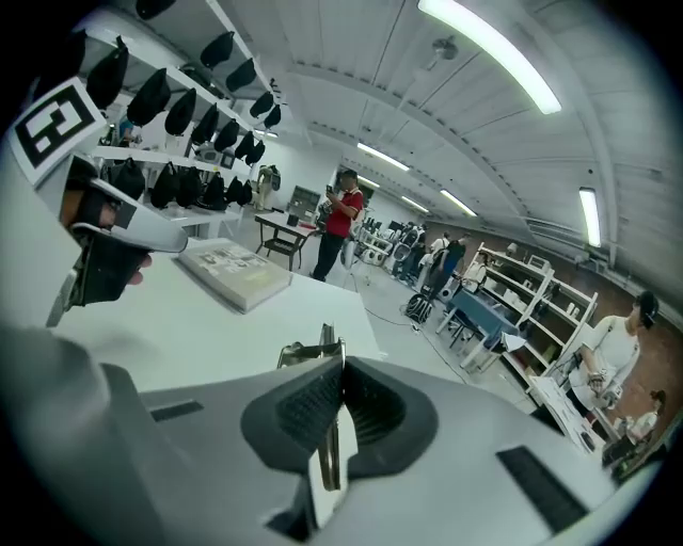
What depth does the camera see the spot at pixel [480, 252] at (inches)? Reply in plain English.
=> In this image, the depth of the spot at pixel [480, 252] is roughly 135.0 inches.
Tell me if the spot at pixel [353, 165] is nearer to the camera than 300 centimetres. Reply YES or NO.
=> NO.
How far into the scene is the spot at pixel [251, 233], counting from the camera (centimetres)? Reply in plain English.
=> The camera sees the spot at pixel [251, 233] at a depth of 291.3 centimetres.
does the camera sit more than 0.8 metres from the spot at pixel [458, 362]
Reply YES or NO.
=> YES.
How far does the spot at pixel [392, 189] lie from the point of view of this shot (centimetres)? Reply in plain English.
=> Along the camera's viewing axis, the spot at pixel [392, 189] is 456.1 centimetres out.
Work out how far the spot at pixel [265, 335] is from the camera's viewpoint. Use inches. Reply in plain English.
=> The range from the camera to the spot at pixel [265, 335] is 10.0 inches.
